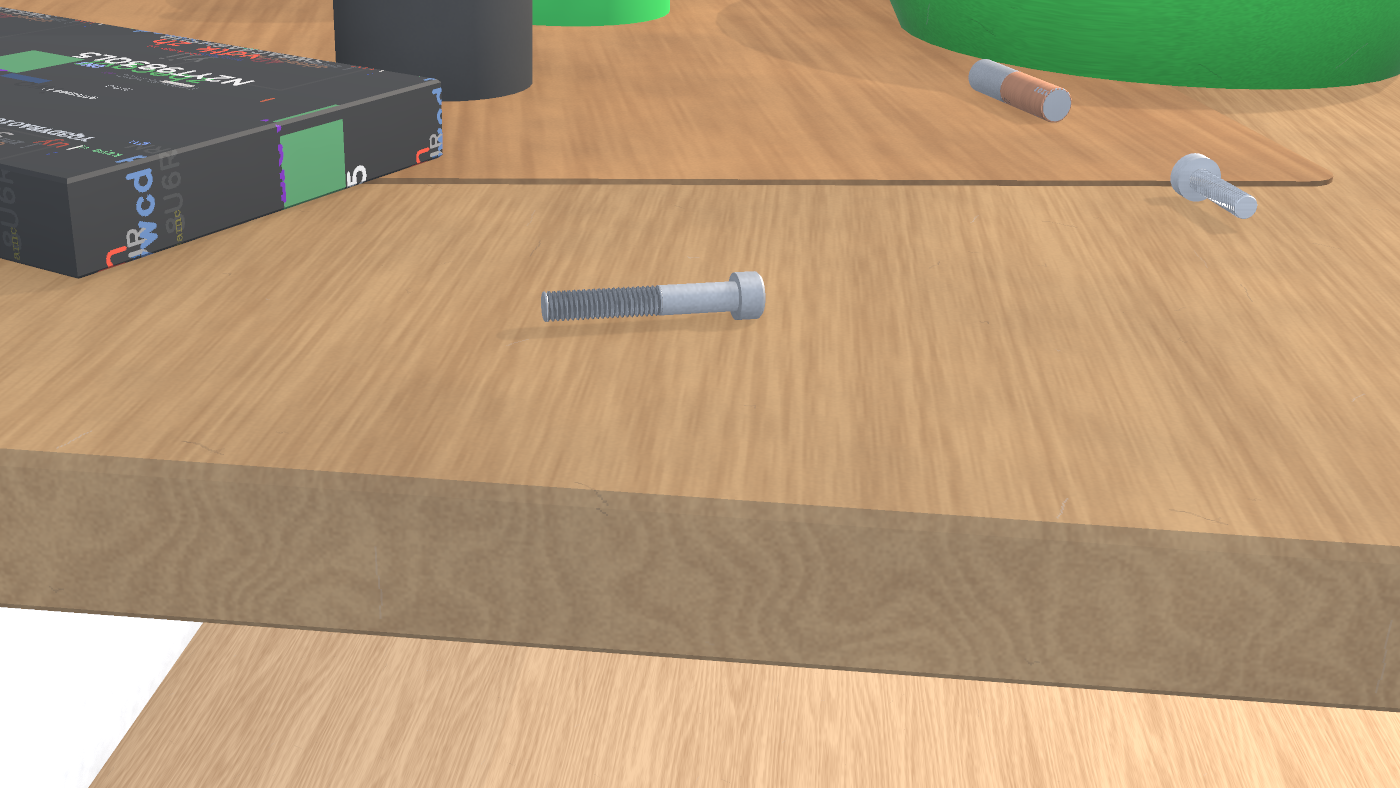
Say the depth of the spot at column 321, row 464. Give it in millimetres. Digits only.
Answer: 242
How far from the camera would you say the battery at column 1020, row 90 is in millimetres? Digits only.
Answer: 479
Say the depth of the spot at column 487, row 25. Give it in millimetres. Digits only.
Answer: 462
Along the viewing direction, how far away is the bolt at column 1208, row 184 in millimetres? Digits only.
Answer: 391
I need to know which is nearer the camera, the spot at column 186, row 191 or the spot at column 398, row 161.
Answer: spot at column 186, row 191
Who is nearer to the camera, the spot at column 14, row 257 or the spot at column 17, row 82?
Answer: spot at column 14, row 257
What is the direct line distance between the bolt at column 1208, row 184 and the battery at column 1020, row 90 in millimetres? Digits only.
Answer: 101
